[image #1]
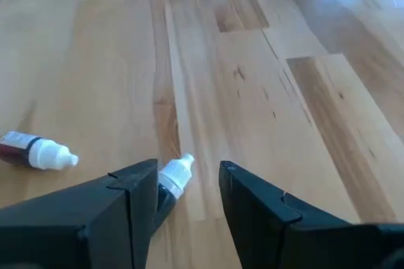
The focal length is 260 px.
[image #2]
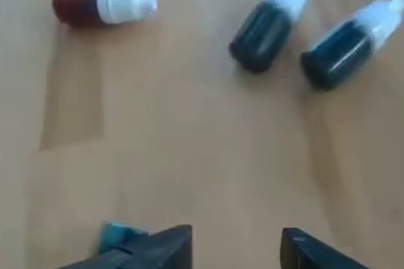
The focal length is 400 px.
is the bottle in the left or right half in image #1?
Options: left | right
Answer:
left
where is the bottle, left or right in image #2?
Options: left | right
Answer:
right
